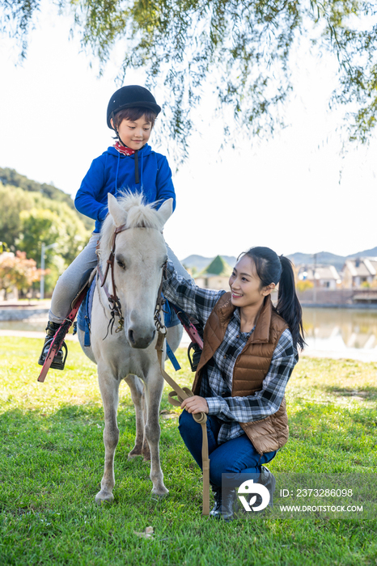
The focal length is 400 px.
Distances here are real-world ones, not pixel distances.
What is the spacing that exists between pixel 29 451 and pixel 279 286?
9.12 ft

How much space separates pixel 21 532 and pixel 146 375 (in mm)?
1255

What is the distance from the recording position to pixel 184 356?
415 inches

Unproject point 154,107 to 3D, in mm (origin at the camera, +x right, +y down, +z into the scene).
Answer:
(-273, -1429, 3240)

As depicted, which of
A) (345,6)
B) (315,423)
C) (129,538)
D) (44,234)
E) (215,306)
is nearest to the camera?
(129,538)

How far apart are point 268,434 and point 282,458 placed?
1.15m

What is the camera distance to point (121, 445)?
405 centimetres

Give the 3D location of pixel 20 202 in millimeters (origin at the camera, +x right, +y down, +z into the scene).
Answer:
(-21936, -10519, 52125)

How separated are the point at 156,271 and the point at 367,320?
93.5 feet

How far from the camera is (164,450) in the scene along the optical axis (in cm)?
389

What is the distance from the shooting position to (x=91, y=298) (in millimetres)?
3375

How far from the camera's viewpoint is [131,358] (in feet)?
9.91

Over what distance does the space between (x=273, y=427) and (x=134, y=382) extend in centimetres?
178

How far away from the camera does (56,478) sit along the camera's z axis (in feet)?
10.6

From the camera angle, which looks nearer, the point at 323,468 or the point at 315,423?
the point at 323,468

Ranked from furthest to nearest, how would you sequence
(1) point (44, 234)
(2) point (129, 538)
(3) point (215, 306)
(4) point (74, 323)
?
1. (1) point (44, 234)
2. (4) point (74, 323)
3. (3) point (215, 306)
4. (2) point (129, 538)

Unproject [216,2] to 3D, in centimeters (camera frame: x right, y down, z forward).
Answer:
(45, -449, 637)

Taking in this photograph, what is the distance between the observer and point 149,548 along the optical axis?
2.20m

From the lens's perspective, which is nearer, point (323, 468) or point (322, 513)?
point (322, 513)

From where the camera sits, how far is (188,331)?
11.3 ft

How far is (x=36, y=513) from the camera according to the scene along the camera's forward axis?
2.62 metres

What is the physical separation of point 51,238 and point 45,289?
19.4 feet
